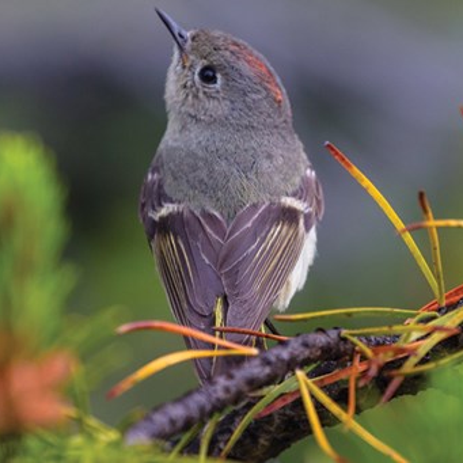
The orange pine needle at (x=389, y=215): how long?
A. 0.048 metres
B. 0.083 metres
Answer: A. 0.048 metres
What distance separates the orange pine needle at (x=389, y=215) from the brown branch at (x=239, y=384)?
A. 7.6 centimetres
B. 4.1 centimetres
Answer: A. 7.6 centimetres
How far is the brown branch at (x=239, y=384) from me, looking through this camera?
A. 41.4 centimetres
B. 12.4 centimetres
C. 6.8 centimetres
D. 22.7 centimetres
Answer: A. 41.4 centimetres
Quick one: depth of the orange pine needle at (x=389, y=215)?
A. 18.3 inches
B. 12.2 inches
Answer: A. 18.3 inches
